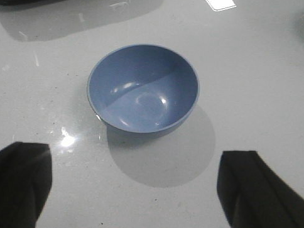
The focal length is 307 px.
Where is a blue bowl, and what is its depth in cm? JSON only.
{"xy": [143, 89], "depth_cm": 42.3}
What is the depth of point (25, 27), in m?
0.52
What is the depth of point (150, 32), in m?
0.50
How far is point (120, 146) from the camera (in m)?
0.38
